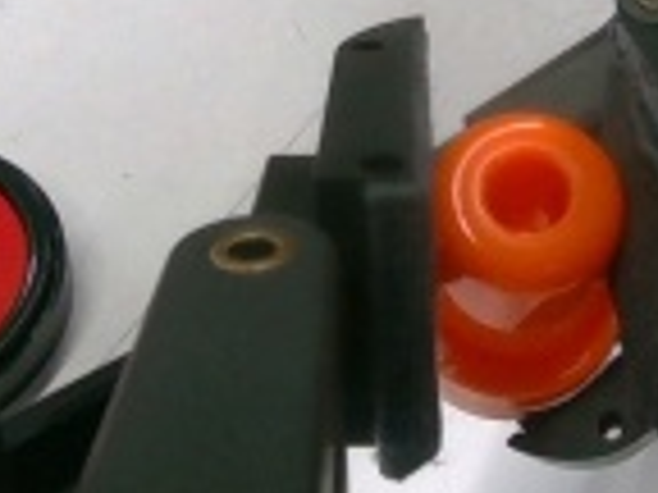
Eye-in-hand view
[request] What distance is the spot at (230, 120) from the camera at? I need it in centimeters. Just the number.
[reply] 24.2
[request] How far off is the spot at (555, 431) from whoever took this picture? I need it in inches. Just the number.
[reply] 4.2
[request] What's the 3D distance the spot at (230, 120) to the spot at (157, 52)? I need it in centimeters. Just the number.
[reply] 2.9
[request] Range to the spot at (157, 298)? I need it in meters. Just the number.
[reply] 0.073
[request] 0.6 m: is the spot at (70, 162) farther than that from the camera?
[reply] no
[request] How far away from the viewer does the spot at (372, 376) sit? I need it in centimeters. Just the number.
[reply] 8.6
